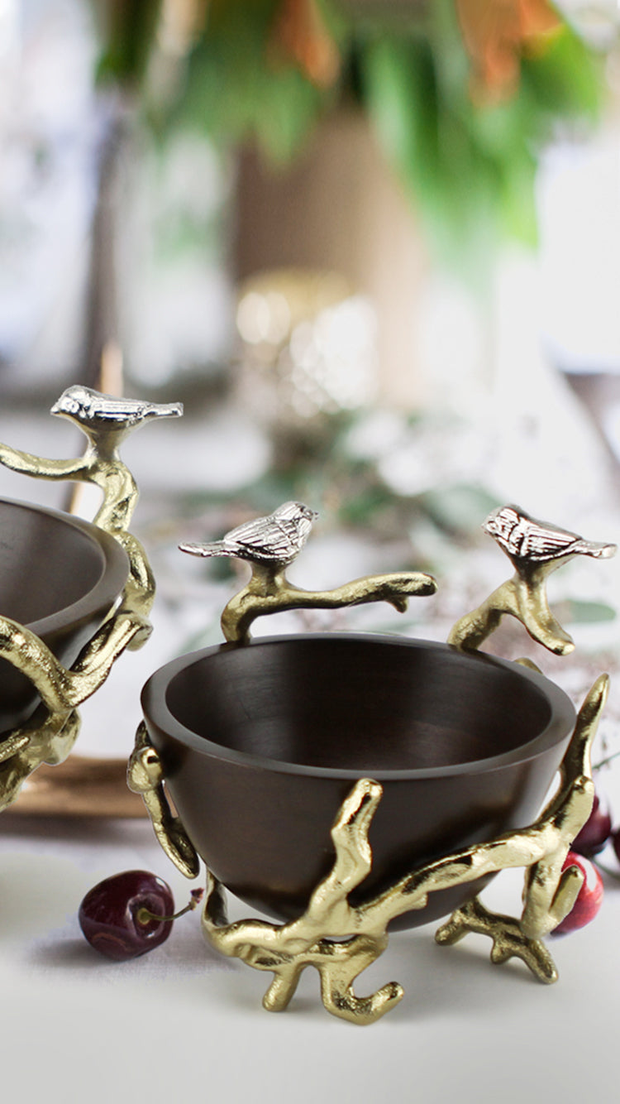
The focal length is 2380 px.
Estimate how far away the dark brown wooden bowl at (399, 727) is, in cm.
74.1
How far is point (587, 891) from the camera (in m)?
0.78
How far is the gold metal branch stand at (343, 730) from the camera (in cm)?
73.5
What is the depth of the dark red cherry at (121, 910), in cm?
76.2
